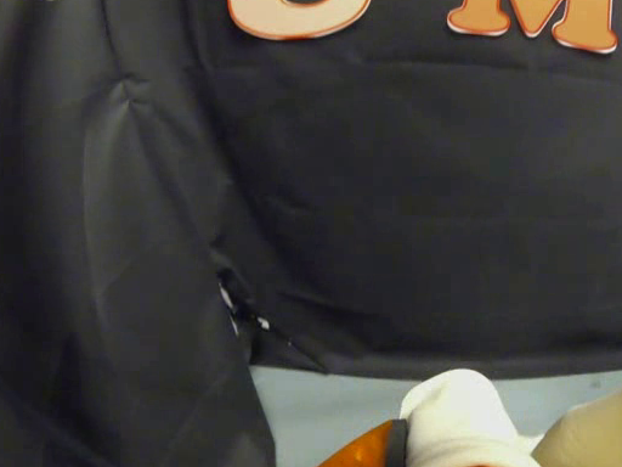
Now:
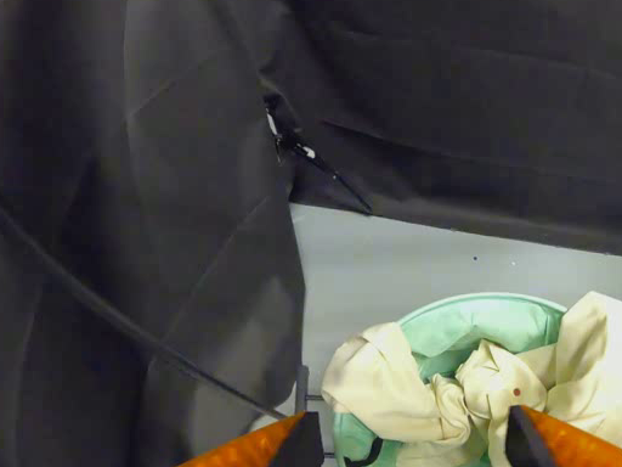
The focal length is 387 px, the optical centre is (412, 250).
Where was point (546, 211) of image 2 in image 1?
[492, 348]
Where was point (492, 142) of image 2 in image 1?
[430, 297]
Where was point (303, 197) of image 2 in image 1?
[262, 360]
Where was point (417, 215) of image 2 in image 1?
[372, 367]
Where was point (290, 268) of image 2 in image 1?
[258, 424]
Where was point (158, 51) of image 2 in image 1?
[119, 228]
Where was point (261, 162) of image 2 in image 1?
[220, 331]
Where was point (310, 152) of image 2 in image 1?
[264, 323]
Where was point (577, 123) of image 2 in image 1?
[505, 269]
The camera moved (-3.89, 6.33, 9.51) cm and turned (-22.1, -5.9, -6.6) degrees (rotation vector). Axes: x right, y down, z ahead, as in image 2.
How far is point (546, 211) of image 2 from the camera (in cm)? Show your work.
Match in image 1: (492, 348)
Lens distortion: too large to triangulate
Depth by eye ≈ 116.9 cm
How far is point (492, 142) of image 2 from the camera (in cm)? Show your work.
Match in image 1: (430, 297)
Lens distortion: too large to triangulate
Depth by eye ≈ 96.3 cm
